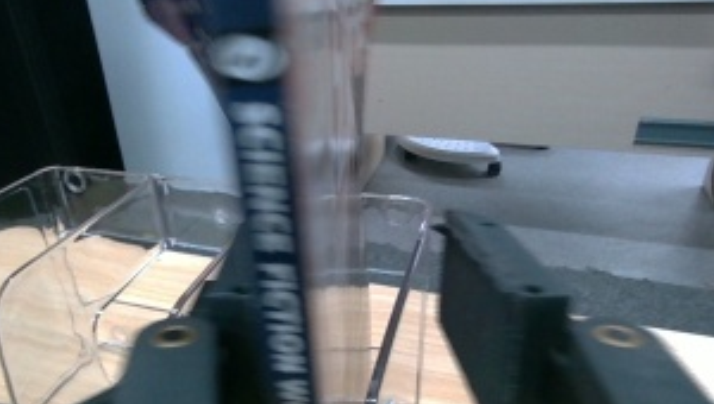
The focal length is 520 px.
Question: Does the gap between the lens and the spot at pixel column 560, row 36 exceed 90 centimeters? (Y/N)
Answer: Y.

